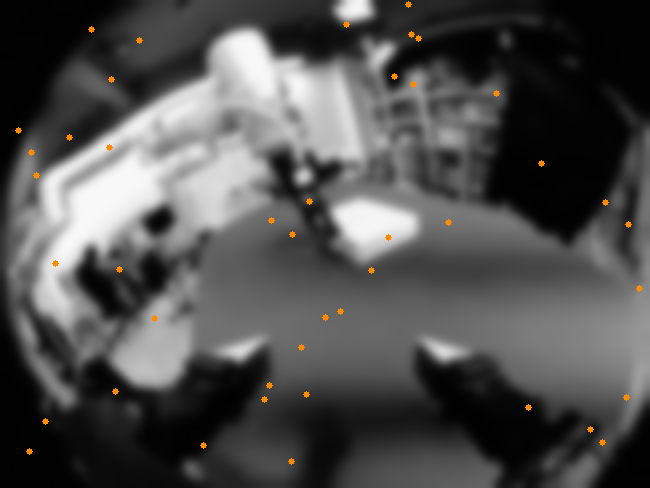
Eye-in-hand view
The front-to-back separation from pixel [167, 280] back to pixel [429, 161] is 43.7 cm.
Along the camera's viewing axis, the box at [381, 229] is 37.0 cm out.
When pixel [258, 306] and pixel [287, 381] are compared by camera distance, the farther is pixel [258, 306].
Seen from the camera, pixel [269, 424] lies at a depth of 16.7 cm.
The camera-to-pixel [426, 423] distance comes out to 14.1 cm.
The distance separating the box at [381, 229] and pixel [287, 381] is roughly 28.4 cm.
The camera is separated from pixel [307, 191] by 32.1 cm.
